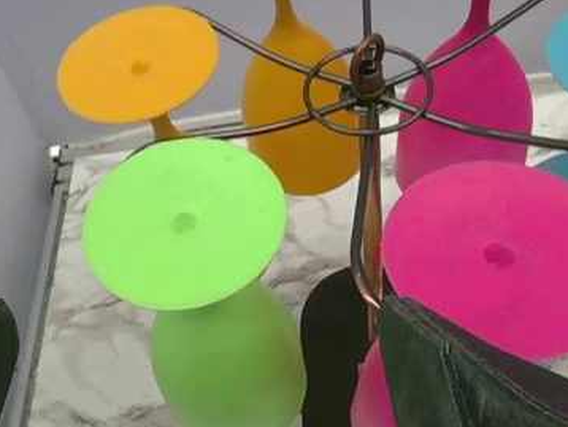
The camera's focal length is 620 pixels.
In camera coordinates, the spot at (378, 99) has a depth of 0.277 m.
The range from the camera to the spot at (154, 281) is 0.208 m.
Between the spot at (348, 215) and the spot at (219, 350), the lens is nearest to the spot at (219, 350).
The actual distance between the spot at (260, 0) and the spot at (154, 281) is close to 0.506 m.
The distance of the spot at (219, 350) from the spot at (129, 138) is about 0.534 m.
